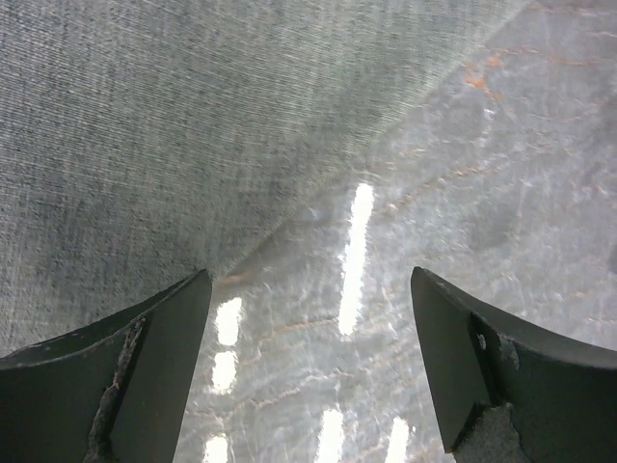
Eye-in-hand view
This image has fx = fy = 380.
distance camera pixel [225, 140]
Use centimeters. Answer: Roughly 15.1 cm.
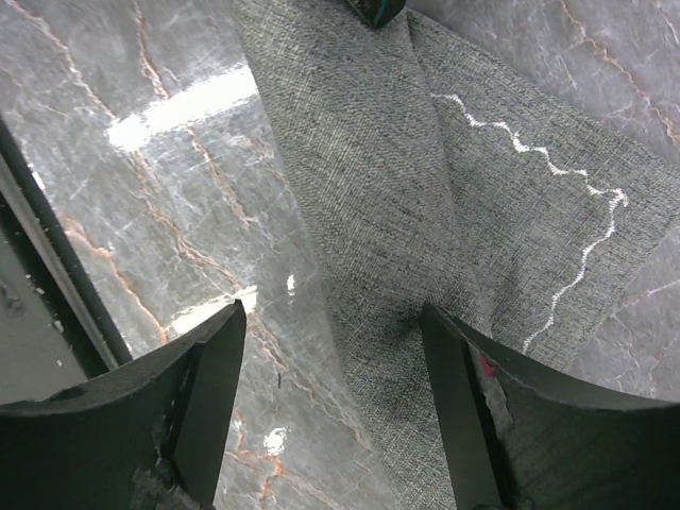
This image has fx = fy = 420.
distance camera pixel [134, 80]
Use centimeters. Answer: Roughly 16.0 cm.
